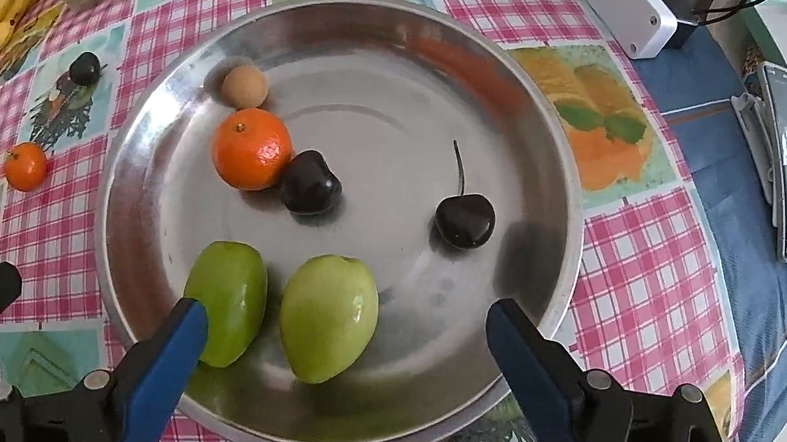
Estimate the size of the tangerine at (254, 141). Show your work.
True size ≈ 4.0 cm
Endpoints: (229, 184), (272, 113)
Size in pixels = √((272 − 229)² + (184 − 113)²) = 83 px
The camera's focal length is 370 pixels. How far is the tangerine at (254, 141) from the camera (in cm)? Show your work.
Distance from the camera = focal length × true size ÷ size in pixels = 370 × 4.0 ÷ 83 = 17.8 cm
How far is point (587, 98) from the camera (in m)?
0.200
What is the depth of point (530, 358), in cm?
7.4
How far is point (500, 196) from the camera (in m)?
0.179
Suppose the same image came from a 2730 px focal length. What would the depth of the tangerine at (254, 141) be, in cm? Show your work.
Distance from the camera = focal length × true size ÷ size in pixels = 2730 × 4.0 ÷ 83 = 131.6 cm
